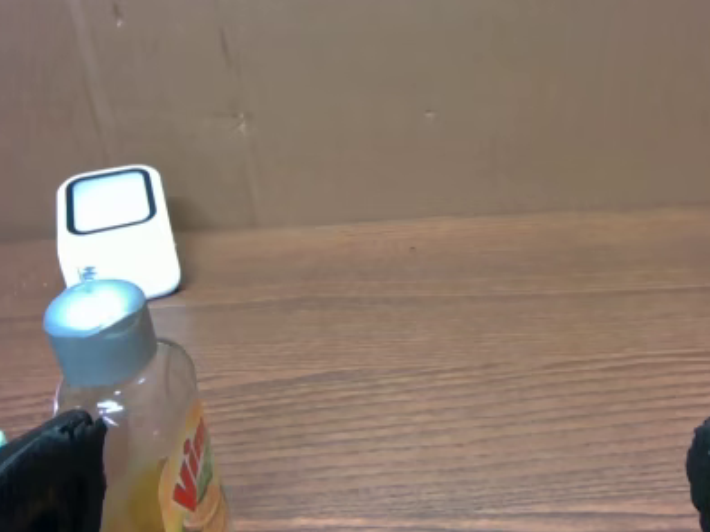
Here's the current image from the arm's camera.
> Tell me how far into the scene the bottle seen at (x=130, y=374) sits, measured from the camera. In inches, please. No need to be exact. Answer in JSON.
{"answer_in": 7}
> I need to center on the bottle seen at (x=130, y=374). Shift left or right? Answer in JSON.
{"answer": "left"}
